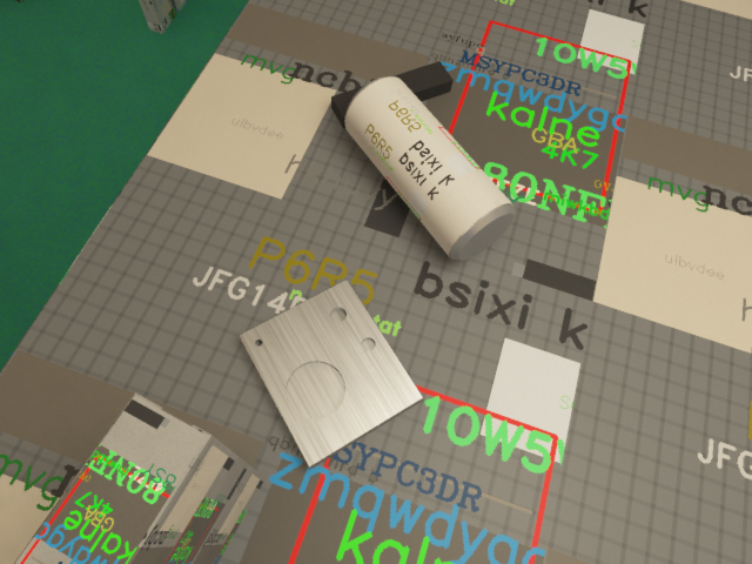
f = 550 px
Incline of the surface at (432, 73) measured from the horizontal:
0 degrees
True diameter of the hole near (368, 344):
1 cm
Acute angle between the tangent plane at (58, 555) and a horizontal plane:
0 degrees
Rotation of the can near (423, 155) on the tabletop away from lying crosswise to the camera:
56 degrees
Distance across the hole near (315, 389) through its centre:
4 cm
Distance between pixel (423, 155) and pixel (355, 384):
15 cm
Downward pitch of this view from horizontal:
65 degrees
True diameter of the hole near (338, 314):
1 cm
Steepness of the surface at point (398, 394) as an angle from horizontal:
0 degrees
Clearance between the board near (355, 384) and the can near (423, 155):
6 cm
